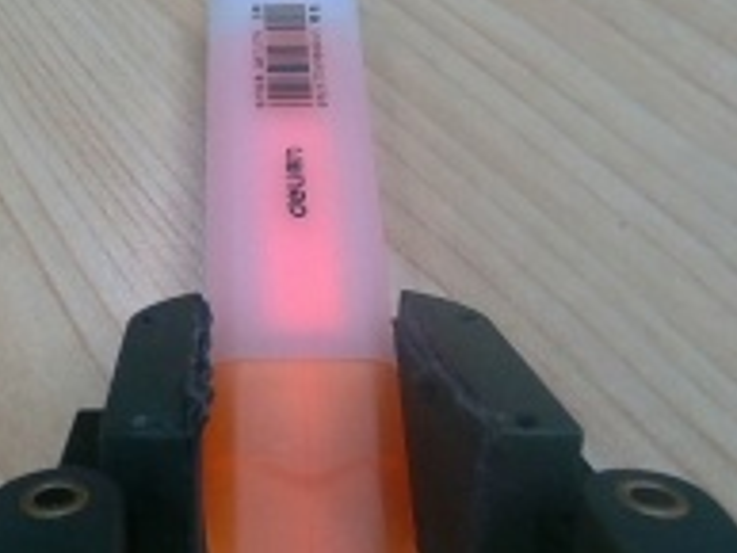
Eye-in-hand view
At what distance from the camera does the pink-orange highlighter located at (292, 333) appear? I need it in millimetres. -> About 94 mm from the camera.
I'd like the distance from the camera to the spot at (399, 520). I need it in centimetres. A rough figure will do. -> It's roughly 9 cm from the lens.
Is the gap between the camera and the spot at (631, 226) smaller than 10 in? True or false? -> true
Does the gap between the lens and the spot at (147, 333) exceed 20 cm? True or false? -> false
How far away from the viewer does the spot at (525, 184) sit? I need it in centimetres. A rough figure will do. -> Somewhere near 14 cm.
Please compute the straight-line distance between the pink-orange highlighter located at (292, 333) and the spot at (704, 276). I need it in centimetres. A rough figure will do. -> Roughly 7 cm.
